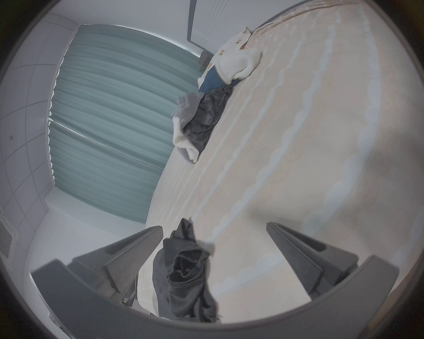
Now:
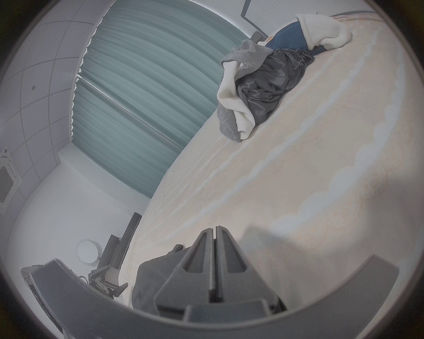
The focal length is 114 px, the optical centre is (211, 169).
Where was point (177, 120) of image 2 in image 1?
[151, 145]
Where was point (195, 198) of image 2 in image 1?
[177, 204]
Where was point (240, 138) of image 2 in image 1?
[193, 162]
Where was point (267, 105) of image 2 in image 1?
[203, 140]
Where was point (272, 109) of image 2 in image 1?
[206, 141]
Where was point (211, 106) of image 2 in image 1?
hidden
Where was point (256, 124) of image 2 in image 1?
[199, 152]
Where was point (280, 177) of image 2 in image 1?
[205, 181]
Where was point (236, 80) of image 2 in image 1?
[181, 130]
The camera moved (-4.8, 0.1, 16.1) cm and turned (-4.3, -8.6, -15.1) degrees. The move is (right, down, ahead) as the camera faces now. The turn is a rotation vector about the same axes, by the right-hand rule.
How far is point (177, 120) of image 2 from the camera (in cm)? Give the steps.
In image 1: (151, 145)
Lens distortion: too large to triangulate
Estimated depth ≈ 146.3 cm
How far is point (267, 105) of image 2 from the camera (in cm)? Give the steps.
In image 1: (203, 140)
Lens distortion: too large to triangulate
Estimated depth ≈ 17.1 cm
